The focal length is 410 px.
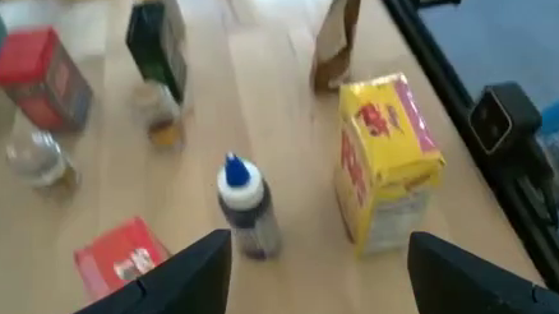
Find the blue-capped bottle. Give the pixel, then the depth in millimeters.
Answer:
[248, 203], 253 millimeters

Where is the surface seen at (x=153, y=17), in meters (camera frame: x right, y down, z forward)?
(-0.113, -0.125, 0.376)

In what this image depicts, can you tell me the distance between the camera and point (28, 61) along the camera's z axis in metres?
0.358

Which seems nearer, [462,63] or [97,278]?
[97,278]

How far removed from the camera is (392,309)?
29.4 cm

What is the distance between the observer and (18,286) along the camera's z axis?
0.327m

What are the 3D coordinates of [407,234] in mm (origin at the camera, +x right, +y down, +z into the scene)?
(92, 56, 295)

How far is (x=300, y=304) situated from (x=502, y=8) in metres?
1.794

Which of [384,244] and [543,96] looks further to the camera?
[543,96]

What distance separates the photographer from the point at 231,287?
313mm

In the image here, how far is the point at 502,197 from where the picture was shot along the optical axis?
0.342 m

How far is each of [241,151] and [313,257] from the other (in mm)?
123

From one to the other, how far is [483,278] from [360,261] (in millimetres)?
251

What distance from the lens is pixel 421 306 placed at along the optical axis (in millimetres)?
95

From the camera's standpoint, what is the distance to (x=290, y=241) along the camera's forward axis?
1.086 ft

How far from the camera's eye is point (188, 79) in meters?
0.447

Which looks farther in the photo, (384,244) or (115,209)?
(115,209)

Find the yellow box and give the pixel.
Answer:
(386, 160)

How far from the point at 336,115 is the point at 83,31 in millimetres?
334
